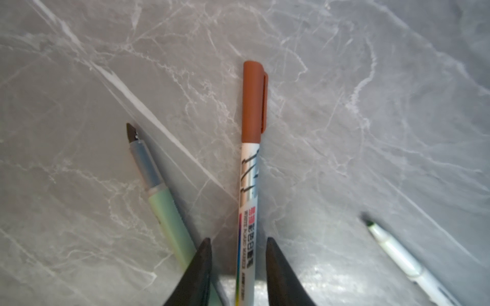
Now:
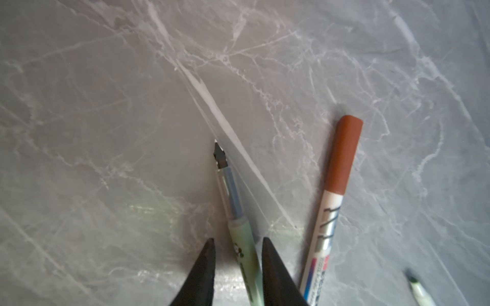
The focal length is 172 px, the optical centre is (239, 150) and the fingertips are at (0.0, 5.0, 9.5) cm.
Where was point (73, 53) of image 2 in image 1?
[15, 80]
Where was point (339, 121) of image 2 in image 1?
[243, 72]
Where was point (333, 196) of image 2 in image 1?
[247, 146]
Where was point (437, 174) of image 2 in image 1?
[378, 98]
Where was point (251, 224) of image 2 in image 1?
[173, 192]
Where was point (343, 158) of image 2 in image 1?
[249, 105]
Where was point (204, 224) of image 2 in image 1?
[137, 200]
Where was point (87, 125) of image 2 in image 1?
[33, 134]
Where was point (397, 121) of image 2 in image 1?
[313, 55]
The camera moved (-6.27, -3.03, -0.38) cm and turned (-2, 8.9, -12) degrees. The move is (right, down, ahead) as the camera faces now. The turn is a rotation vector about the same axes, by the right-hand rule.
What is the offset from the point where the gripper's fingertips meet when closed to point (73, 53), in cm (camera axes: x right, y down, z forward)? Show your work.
Match in image 1: (15, 80)
Lens distortion: small
Without the rotation = (15, 80) rotated by (2, -8.9, 12) degrees = (-55, -9)
Disparity in x = -55 - 73 = -128 px
Pixels from centre = -55 - 239 = -294 px
Depth = (focal length × move right - pixels from centre × move ahead) / disparity = (172 × (-6.27) - (-294) × (-0.38)) / (-128) = (-1078.44 - 111.72) / (-128) = -1190.16 / (-128) = 9.3 cm
Right of the camera ≈ -9.0 cm
Down from the camera ≈ -4.9 cm
From the fingertips = (right, down, depth) - fingertips = (-9.0, -4.9, 9.3) - (0.0, 5.0, 9.5) = (-9.0, -9.9, -0.2) cm
If I closed now, would that point be between the fingertips? no
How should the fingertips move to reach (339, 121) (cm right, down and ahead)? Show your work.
Match in image 1: (243, 72)
Lens distortion: small
Without the rotation = (243, 72) rotated by (2, -8.9, 12) degrees = (233, 64)
Disparity in x = 233 - 339 = -106 px
Pixels from centre = 233 - 239 = -6 px
Depth = (focal length × move right - pixels from centre × move ahead) / disparity = (172 × (-6.27) - (-6) × (-0.38)) / (-106) = (-1078.44 - 2.28) / (-106) = -1080.72 / (-106) = 10.2 cm
Right of the camera = (x - centre x) × depth / focal length = (339 - 239) × 10.2 / 172 = 5.9 cm
Down from the camera = (y - centre y) × depth / focal length = (121 - 150) × 10.2 / 172 = -1.7 cm
From the fingertips = (right, down, depth) - fingertips = (5.9, -1.7, 10.2) - (0.0, 5.0, 9.5) = (5.9, -6.7, 0.7) cm
If I closed now, would that point be between the fingertips? no
